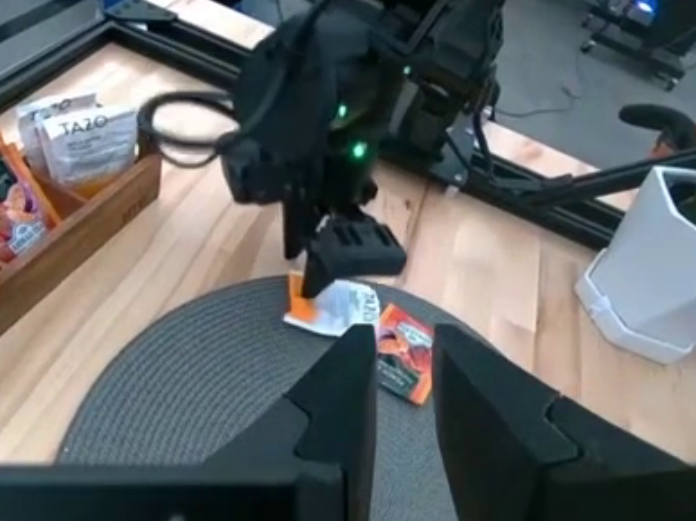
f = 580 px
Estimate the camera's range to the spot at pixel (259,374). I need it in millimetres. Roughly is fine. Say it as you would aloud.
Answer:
Four hundred nineteen millimetres
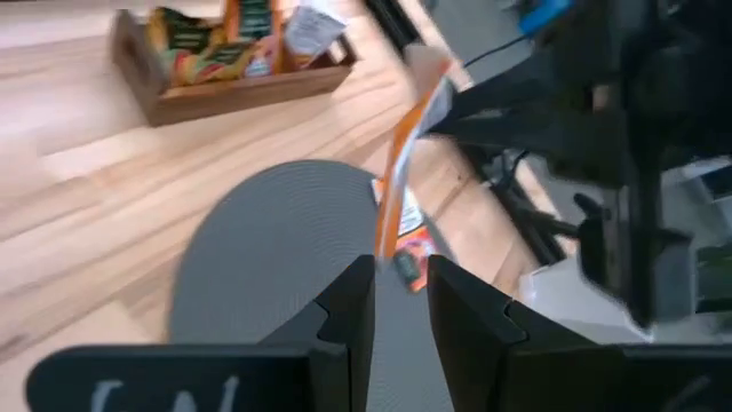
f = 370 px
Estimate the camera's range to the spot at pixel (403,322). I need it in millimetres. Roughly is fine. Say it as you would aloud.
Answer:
Four hundred twenty-eight millimetres
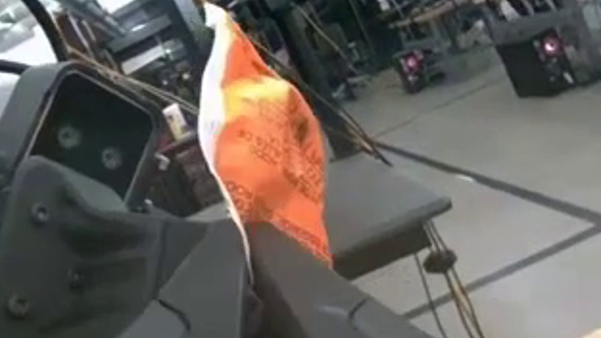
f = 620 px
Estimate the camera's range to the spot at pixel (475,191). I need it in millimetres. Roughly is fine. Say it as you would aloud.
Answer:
Three thousand seven hundred thirty-nine millimetres
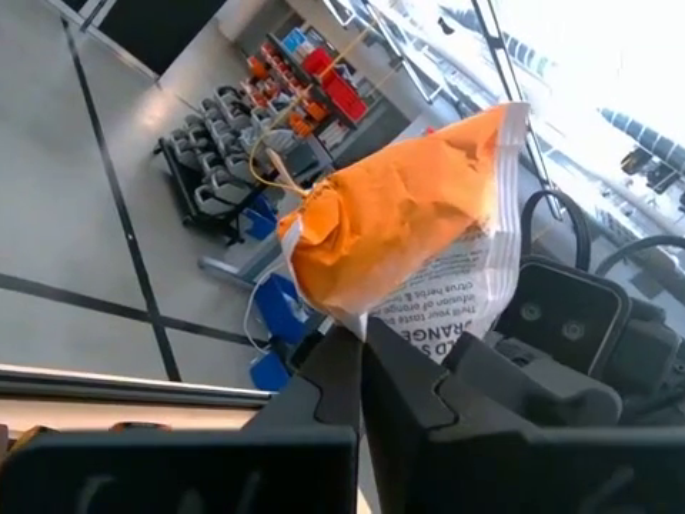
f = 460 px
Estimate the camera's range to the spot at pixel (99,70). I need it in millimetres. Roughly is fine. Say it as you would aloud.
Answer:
Three thousand seven hundred sixty-two millimetres
